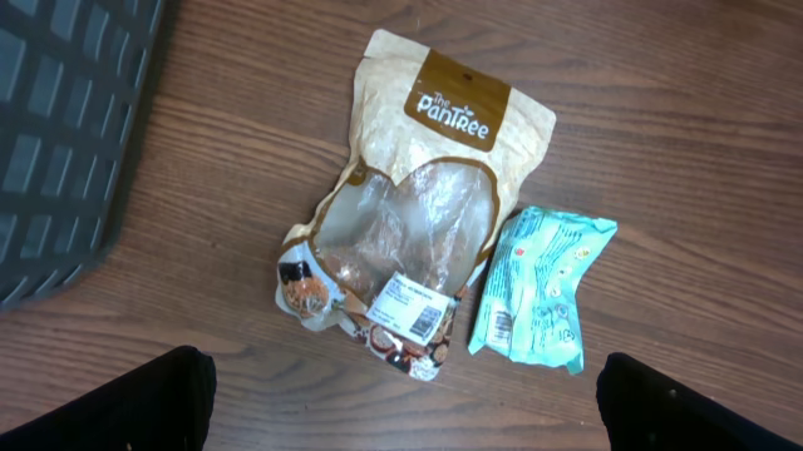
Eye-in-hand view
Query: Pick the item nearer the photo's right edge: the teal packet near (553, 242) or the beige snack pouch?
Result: The teal packet.
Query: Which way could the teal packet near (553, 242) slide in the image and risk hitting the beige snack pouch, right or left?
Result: Left.
